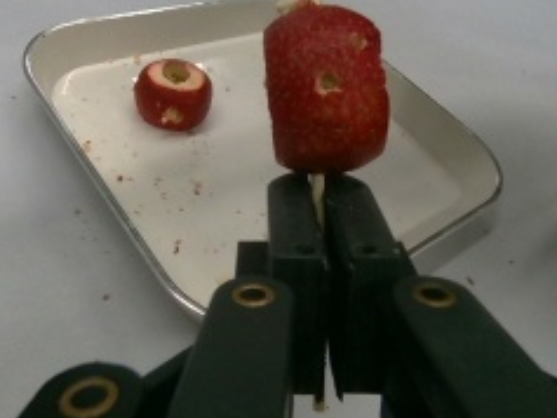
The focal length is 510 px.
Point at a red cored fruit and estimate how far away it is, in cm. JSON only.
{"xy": [172, 88], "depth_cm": 18.6}
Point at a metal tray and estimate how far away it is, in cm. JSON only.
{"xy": [179, 179], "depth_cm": 18.1}
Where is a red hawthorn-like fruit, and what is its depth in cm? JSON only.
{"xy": [327, 73], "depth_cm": 7.6}
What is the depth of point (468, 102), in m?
0.27
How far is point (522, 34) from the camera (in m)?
0.35
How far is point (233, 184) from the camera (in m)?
0.18
